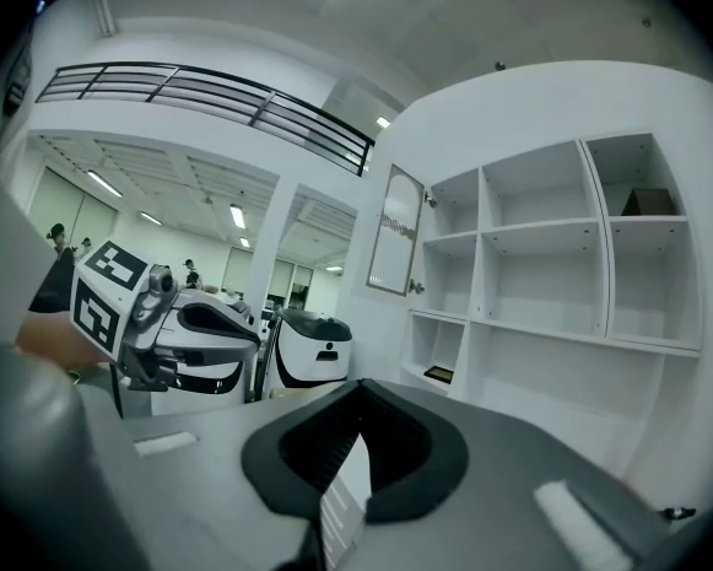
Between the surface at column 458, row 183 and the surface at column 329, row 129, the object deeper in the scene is the surface at column 329, row 129.
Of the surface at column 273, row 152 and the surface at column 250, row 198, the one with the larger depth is the surface at column 250, row 198.
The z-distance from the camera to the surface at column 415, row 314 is 0.78 metres.
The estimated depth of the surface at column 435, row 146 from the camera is 1.20 metres.
